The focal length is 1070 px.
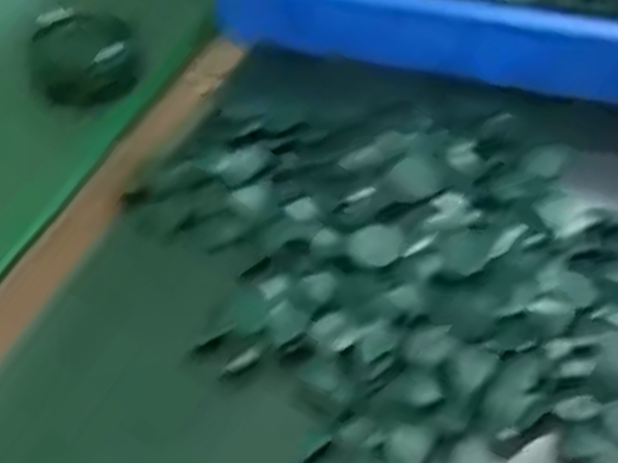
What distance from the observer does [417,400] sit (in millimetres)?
580

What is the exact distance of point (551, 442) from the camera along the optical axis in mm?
562

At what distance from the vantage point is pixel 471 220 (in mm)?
656

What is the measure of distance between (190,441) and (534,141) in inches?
13.70

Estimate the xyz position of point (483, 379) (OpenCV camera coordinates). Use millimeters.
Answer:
(97, 82, 588)

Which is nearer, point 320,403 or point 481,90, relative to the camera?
point 320,403

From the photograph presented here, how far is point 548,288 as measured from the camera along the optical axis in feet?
2.07

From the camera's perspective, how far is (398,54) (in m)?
0.80

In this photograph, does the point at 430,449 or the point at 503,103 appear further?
the point at 503,103

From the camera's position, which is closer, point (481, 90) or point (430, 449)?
point (430, 449)

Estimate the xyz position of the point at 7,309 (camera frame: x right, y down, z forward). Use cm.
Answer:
(-17.7, 4.6, 63.8)

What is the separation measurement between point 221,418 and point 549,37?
35.9cm

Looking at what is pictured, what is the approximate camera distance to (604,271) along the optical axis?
2.121 feet

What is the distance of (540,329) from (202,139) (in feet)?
0.96

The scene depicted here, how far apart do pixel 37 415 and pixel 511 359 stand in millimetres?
255

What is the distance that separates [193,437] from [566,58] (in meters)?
0.38

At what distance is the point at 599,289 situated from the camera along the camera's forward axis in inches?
25.02

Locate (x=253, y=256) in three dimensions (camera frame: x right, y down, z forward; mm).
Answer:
(-34, 16, 675)

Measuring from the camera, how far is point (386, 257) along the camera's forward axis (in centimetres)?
62.3

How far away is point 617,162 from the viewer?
737 millimetres

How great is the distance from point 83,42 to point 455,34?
0.29 meters
